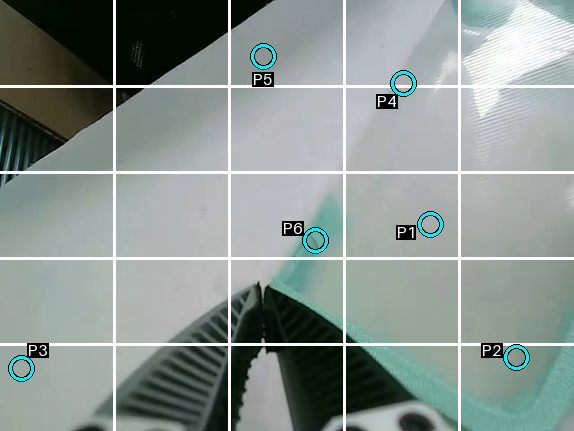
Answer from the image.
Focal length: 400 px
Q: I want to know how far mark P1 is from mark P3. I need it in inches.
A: 11 inches
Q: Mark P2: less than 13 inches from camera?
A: Yes
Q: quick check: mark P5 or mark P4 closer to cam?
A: Mark P4
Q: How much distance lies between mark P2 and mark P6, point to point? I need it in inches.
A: 4 inches
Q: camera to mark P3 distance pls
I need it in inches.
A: 11 inches
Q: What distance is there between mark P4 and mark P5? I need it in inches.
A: 5 inches
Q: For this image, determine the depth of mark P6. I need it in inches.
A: 9 inches
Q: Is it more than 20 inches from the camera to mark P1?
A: No
